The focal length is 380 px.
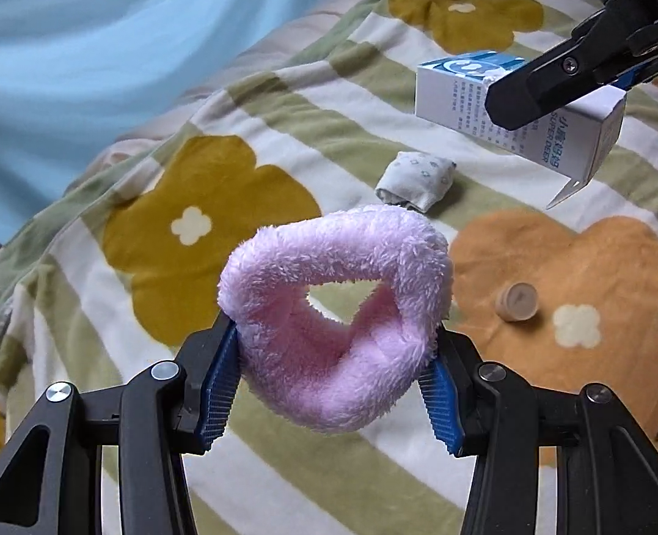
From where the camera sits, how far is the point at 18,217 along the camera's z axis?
631mm

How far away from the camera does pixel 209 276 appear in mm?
391

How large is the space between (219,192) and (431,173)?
0.795 ft

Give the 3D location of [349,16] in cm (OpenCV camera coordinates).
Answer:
(3.6, -43.7, 55.6)

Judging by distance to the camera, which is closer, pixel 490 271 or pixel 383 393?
pixel 383 393

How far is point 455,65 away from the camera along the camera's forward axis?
0.142 metres

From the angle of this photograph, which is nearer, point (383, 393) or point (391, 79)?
point (383, 393)

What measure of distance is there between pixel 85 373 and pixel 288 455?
0.833 ft

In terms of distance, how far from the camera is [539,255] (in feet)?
1.079

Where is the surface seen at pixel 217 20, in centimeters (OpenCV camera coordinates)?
(-25.9, -55.1, 69.6)

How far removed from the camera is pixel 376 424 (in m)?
0.302

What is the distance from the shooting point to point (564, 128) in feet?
0.358

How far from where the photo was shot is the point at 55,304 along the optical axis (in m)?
0.408

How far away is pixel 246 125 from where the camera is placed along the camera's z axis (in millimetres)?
474

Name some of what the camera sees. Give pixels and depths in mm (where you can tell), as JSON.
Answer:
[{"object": "flowered blanket", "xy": [267, 491], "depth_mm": 272}, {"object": "small beige cap", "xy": [515, 302], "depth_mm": 296}, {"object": "fluffy pink band", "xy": [339, 313]}]

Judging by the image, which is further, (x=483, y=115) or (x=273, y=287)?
(x=483, y=115)

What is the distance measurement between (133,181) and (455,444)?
504 mm

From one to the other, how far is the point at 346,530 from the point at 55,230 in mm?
520
